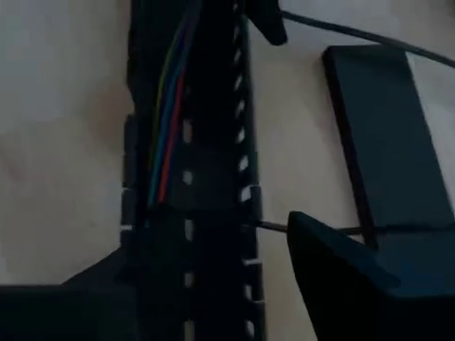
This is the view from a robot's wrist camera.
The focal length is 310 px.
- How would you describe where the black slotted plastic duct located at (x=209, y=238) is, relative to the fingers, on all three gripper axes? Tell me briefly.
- 10 millimeters left, 27 millimeters down and 33 millimeters forward.
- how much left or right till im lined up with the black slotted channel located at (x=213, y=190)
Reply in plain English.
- Roughly 7 millimeters left for the black slotted channel located at (x=213, y=190).
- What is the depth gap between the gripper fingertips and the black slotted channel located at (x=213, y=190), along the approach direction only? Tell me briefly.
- Approximately 46 millimeters.
